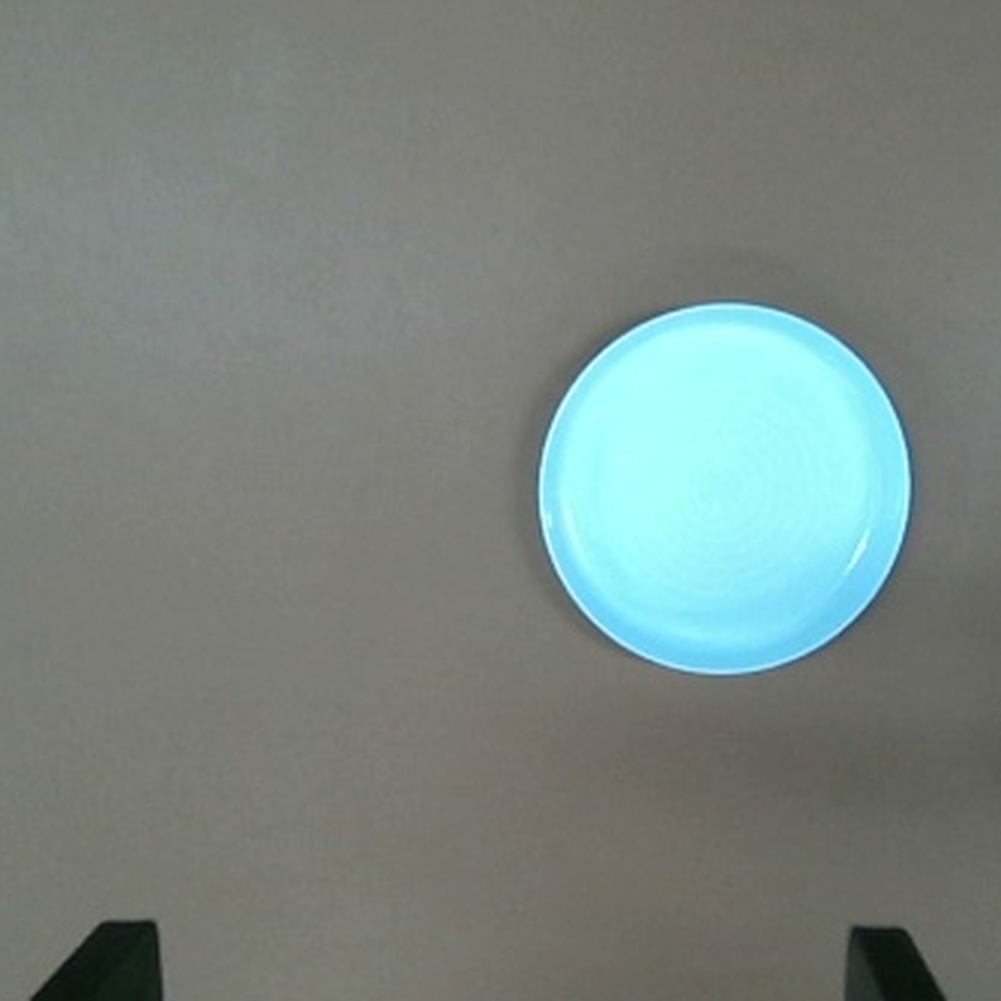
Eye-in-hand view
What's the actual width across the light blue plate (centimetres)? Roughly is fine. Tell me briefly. Probably around 18 centimeters.
